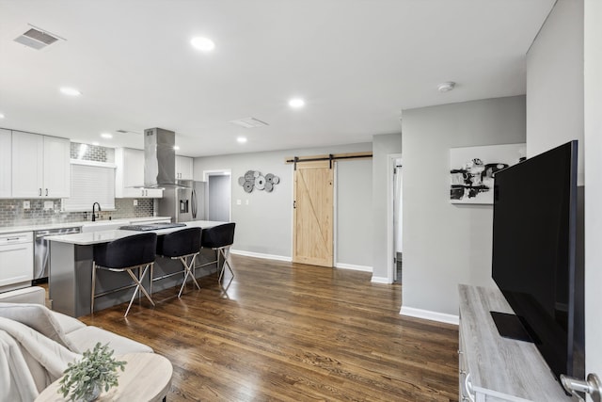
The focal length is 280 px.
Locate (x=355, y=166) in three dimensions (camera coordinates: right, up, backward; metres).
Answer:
(1.05, 0.68, -5.49)

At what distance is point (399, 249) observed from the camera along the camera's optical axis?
21.4 ft

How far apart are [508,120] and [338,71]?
1.88 metres

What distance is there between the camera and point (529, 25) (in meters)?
1.77

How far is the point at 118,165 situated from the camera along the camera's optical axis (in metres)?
5.91

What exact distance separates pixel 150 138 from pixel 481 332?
4615 millimetres

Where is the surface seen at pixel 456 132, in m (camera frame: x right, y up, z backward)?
(1.69, 0.75, -3.07)

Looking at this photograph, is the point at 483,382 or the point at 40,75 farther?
the point at 40,75

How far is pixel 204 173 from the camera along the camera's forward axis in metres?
7.32

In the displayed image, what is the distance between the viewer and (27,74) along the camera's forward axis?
244 centimetres

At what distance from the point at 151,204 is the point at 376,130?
5.49 m

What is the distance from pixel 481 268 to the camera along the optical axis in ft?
9.66

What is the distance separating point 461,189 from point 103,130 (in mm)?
5118

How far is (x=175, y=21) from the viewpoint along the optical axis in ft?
5.58

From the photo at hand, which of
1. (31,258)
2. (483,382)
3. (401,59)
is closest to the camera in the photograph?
(483,382)

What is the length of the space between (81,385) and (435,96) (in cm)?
340

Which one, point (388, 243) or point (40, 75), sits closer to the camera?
point (40, 75)

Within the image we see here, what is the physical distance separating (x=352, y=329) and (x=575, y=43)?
2.74 m

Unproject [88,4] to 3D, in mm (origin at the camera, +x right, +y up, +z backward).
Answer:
(-1168, 1082, -1557)

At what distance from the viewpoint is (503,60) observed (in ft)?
7.23

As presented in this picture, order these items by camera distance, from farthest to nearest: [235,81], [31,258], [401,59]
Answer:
[31,258] → [235,81] → [401,59]

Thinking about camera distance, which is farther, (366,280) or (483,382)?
(366,280)

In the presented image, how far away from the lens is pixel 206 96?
2.99 metres
